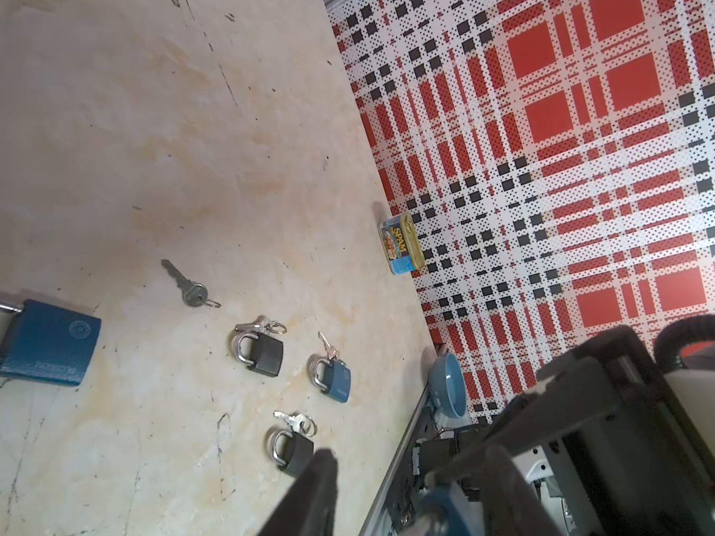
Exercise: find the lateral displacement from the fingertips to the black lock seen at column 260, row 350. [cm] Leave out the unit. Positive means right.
-13.2
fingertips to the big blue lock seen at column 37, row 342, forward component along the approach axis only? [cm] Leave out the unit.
9.2
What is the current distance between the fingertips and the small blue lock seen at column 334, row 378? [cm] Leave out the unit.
32.7
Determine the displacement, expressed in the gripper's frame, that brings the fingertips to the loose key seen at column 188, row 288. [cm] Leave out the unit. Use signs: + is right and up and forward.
-17.2, -5.4, 18.6
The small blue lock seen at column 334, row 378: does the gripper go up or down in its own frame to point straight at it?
down
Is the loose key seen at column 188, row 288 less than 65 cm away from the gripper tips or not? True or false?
True
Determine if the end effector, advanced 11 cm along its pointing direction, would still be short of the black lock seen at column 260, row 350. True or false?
True
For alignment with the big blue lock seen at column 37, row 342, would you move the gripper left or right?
left
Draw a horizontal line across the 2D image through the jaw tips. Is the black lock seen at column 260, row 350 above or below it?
Above
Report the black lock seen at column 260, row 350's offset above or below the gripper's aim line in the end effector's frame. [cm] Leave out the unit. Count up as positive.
-12.1
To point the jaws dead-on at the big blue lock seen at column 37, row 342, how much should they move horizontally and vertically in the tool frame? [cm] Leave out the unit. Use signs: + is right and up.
-19.3, -3.0
